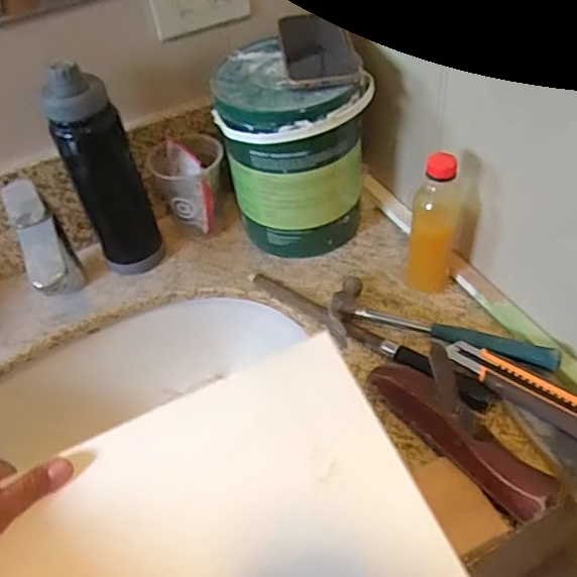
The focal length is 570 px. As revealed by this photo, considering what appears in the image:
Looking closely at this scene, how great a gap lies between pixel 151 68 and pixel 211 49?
0.265 feet

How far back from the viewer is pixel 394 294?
698 mm

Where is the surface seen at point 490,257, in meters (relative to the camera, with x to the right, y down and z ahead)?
(0.231, -0.035, 0.653)

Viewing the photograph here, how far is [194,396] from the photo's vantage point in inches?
19.63

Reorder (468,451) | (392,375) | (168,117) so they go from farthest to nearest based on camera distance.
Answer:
(168,117)
(392,375)
(468,451)

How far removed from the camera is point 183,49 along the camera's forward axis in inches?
28.24

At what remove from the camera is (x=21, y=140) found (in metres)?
0.701

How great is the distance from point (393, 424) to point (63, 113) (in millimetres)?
471

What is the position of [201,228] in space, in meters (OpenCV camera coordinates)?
(-0.119, -0.082, 0.782)

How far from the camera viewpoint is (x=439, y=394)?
53.7cm

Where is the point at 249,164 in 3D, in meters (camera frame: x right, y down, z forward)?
(-0.045, -0.143, 0.663)

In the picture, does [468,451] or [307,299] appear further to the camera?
[307,299]

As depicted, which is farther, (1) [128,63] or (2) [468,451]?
(1) [128,63]

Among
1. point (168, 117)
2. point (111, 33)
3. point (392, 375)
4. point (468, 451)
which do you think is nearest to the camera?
point (468, 451)

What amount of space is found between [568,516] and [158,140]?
2.256ft

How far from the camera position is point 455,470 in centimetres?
51.5

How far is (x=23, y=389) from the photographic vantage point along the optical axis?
686 mm

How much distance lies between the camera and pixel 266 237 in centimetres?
74.3

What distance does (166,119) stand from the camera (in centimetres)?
74.4

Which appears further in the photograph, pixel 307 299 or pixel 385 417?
pixel 307 299

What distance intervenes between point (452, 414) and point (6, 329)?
0.544 m

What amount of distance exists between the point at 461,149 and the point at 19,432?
0.596 m

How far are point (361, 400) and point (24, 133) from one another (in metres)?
0.523
